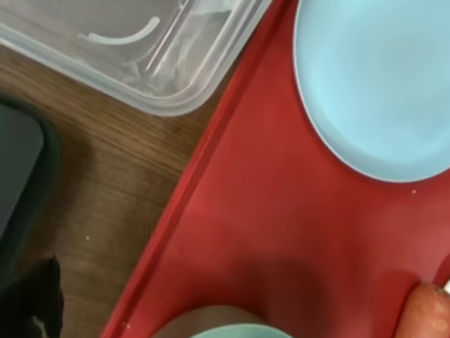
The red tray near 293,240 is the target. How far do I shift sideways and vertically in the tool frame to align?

Right: 1.0 cm / down: 13.3 cm

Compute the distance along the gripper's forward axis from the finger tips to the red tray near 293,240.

16.8 cm

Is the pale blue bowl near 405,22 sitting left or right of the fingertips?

Right

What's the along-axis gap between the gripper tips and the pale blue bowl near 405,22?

24.6 cm

